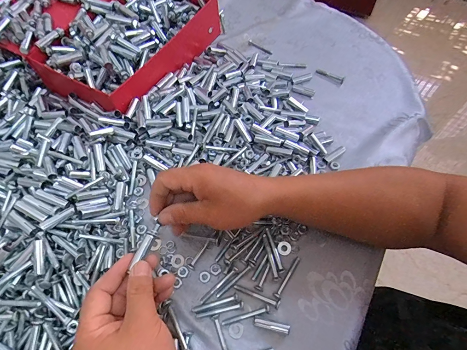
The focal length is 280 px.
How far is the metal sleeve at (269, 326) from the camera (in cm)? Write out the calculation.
Opposite edges: (253, 321), (289, 330)
Real size: about 4.1 cm
Size in pixels = sqrt((289 - 253)^2 + (330 - 321)^2) = 37 px
Distance from the camera = focal length * real size / size in pixels = 280 * 4.1 / 37 = 31.0 cm
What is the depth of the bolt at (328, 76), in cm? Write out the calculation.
Opposite edges: (315, 71), (343, 81)
Real size: about 5.6 cm
Size in pixels = sqrt((343 - 315)^2 + (81 - 71)^2) = 30 px
Distance from the camera = focal length * real size / size in pixels = 280 * 5.6 / 30 = 52.3 cm
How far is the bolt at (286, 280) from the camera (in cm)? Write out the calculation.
Opposite edges: (297, 256), (276, 297)
Real size: about 5.6 cm
Size in pixels = sqrt((297 - 276)^2 + (297 - 256)^2) = 46 px
Distance from the camera = focal length * real size / size in pixels = 280 * 5.6 / 46 = 34.1 cm
